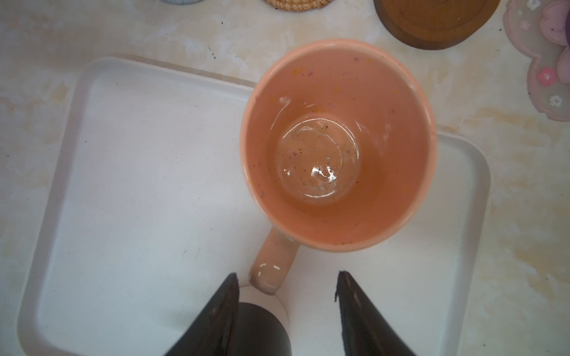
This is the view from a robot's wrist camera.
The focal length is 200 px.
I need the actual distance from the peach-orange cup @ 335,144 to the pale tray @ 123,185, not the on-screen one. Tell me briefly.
Best guess: 20 cm.

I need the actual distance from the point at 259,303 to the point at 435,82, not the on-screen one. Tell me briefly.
Best guess: 24 cm.

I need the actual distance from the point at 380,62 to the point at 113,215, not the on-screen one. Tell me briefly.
Best guess: 25 cm.

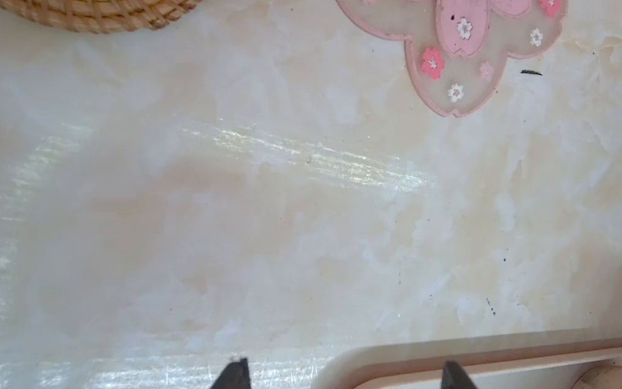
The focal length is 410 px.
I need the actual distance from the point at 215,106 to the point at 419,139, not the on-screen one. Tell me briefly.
Best guess: 10 cm.

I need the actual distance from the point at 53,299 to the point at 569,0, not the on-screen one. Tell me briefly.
Best guess: 30 cm.

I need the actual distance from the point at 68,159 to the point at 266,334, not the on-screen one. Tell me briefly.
Best guess: 11 cm.

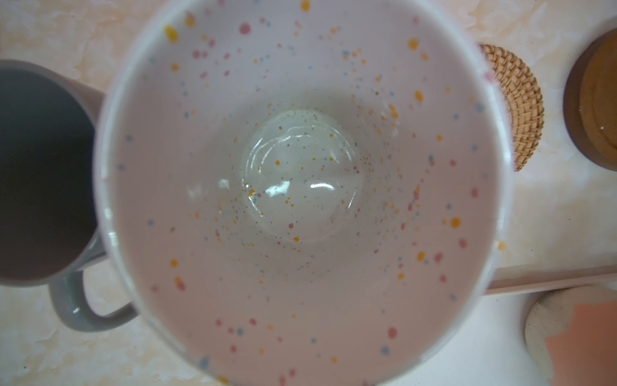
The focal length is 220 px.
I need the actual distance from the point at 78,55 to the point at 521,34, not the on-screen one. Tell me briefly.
Best guess: 38 cm.

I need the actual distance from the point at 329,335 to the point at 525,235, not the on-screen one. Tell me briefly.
Best guess: 21 cm.

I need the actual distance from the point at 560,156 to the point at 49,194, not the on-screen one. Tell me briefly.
Best guess: 36 cm.

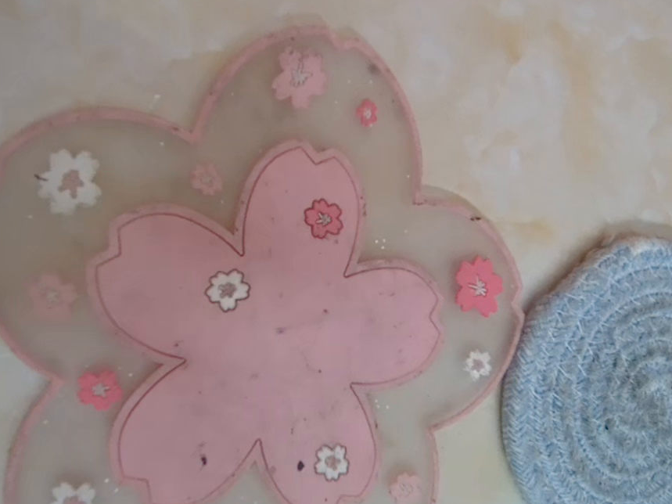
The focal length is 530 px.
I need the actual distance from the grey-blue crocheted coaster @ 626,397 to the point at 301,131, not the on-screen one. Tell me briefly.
Best guess: 14 cm.

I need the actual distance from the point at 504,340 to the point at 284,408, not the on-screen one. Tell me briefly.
Best guess: 7 cm.

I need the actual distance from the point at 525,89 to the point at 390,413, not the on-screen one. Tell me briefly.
Best guess: 10 cm.

